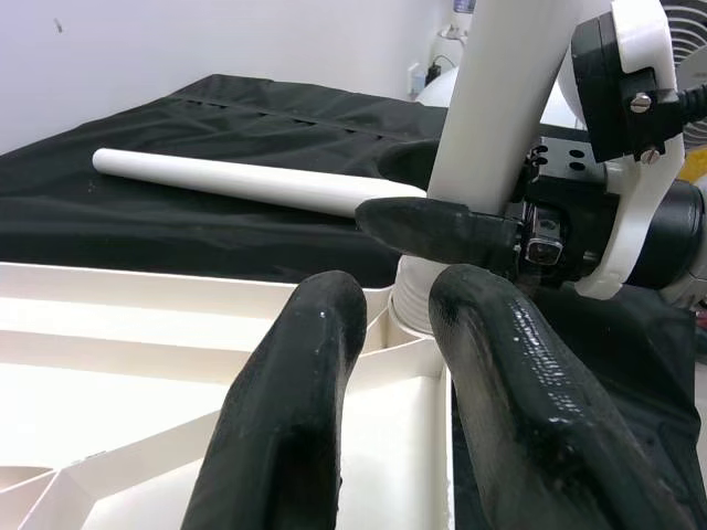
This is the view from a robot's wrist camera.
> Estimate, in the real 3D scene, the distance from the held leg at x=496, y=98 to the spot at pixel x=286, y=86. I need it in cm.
about 48 centimetres
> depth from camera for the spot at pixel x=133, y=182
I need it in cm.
about 39 centimetres
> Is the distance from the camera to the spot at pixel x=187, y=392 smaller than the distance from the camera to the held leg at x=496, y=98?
nope
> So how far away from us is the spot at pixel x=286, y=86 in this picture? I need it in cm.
about 59 centimetres
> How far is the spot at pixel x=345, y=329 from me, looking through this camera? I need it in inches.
about 3 inches
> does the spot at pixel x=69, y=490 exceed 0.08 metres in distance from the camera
yep
